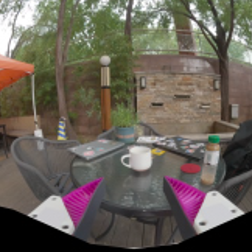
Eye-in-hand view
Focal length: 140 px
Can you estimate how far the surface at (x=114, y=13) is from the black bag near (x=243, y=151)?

4.50 m

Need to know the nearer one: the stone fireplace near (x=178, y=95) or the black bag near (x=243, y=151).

the black bag

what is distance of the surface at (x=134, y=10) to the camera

3.17 m

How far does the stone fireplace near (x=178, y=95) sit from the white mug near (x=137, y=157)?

3.43 m

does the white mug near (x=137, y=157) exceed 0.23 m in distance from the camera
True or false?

true

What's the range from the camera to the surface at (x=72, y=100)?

3.80 m

